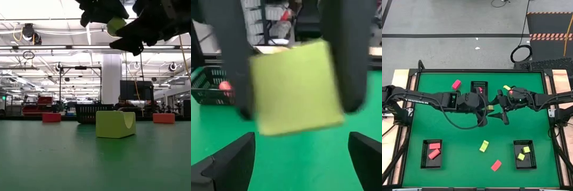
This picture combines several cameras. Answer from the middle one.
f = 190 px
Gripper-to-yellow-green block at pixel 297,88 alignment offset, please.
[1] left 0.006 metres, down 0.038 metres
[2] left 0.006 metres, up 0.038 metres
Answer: 2
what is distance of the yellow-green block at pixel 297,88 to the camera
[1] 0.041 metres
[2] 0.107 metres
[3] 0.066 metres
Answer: 3
